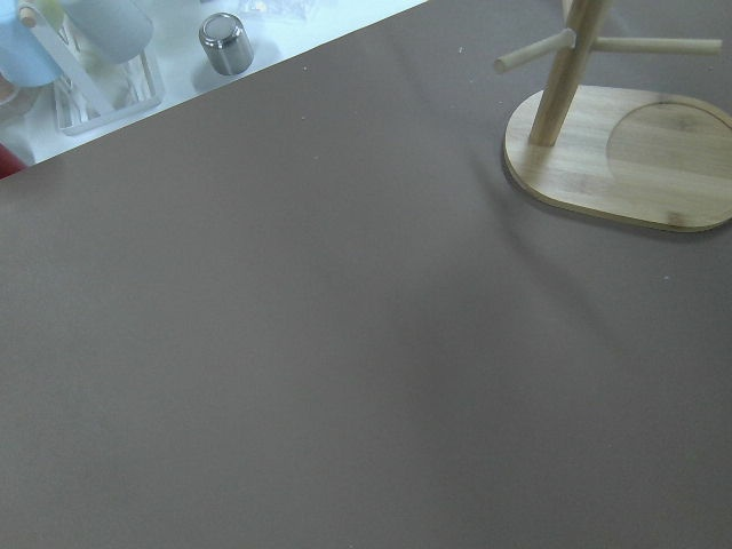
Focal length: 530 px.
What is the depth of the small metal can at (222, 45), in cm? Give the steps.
True size ≈ 5.7 cm
Edge pixels: (207, 53), (246, 34)
Size in pixels = √((246 − 207)² + (53 − 34)²) = 43 px
Distance = focal length × true size ÷ size in pixels = 530 × 5.7 ÷ 43 = 70.3 cm
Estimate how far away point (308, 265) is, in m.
0.47
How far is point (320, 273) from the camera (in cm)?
47.1
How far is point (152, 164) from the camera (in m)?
0.53
